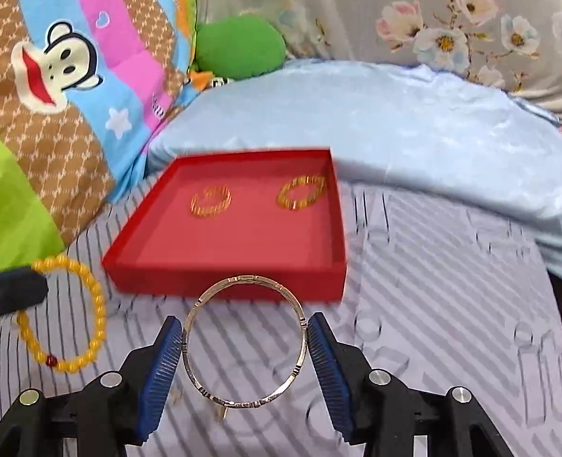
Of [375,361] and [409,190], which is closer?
[375,361]

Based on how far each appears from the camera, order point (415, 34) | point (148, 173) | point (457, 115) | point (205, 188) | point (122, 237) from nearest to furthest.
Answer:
point (122, 237) < point (205, 188) < point (148, 173) < point (457, 115) < point (415, 34)

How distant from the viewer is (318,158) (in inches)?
16.61

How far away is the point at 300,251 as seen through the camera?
0.319m

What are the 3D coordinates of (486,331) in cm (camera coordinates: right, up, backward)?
(20.1, -9.1, -21.7)

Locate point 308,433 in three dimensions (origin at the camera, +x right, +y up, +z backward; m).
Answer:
(0.025, -0.146, -0.173)

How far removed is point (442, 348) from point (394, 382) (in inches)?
7.39

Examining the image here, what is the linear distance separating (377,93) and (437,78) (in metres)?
0.365

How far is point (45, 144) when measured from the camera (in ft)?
1.095

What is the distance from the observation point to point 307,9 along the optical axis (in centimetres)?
87.3

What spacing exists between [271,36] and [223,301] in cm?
105.3

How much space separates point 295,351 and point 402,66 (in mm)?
1104

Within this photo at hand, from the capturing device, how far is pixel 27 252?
30.3cm

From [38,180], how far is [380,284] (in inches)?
19.35

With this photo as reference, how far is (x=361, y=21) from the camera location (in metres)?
0.850

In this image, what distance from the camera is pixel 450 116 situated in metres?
0.574

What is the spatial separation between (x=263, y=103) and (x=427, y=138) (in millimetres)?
376

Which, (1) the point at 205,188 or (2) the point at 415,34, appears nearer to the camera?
(1) the point at 205,188

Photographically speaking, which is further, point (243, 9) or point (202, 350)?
point (243, 9)

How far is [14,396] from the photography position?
6.76 inches

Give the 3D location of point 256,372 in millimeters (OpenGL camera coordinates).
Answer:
(-18, -115, -214)

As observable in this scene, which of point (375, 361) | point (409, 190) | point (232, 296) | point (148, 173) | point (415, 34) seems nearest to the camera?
point (375, 361)

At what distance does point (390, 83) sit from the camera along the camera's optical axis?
30.84 inches
